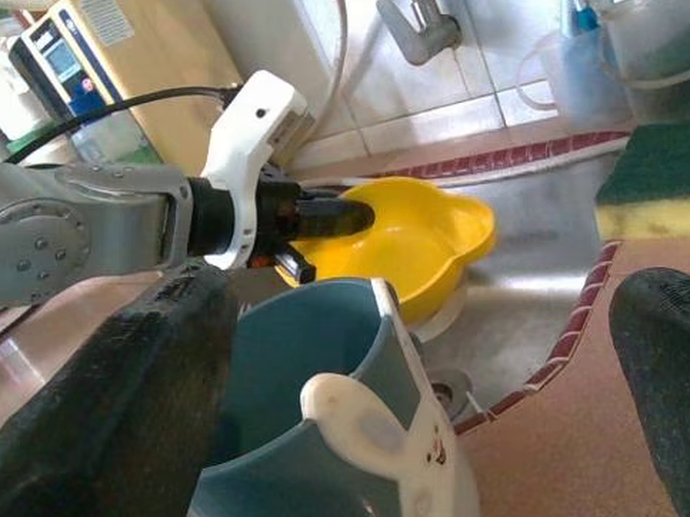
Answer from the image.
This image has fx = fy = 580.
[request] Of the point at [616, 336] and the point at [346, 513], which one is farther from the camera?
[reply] It's the point at [346, 513].
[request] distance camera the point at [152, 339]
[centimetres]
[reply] I'd estimate 7.2 centimeters.
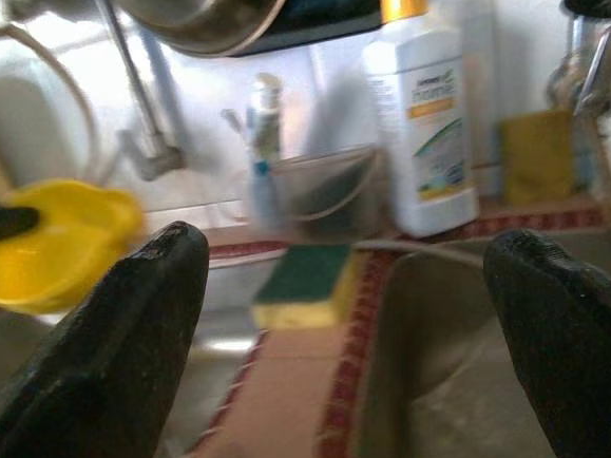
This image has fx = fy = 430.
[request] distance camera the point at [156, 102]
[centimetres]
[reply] I'd estimate 55.4 centimeters.
